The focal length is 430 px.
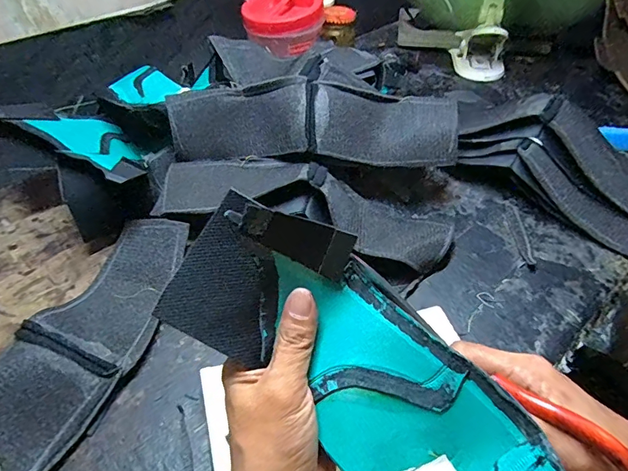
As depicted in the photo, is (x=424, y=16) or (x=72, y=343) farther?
(x=424, y=16)

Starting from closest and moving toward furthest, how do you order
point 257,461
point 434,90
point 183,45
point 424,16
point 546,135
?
point 257,461 → point 546,135 → point 183,45 → point 434,90 → point 424,16

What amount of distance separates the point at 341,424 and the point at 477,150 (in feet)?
1.352

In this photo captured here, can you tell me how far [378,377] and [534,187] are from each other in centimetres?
36.3

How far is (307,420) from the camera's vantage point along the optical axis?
0.217 m

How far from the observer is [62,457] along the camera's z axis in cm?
33.1

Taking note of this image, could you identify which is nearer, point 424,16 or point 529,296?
point 529,296

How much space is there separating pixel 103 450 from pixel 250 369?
0.629 feet

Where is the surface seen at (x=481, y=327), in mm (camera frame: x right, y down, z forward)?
(160, 88, 409)

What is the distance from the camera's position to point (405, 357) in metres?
0.231

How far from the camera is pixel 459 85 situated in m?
0.733

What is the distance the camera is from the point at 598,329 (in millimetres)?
1014

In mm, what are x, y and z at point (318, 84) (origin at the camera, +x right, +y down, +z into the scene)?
(5, -167, 472)

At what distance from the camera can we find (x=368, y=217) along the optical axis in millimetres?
477

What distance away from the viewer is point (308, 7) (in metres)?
0.648

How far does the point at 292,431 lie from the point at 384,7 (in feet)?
3.014

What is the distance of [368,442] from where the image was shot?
0.223m

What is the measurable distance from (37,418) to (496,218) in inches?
19.50

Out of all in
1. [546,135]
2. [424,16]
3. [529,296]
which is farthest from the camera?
[424,16]

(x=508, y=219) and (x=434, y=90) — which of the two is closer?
(x=508, y=219)

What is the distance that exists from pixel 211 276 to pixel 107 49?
0.521 meters

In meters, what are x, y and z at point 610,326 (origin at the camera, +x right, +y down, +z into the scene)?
(0.699, 0.215, 1.006)

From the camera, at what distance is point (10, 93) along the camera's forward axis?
0.556 metres
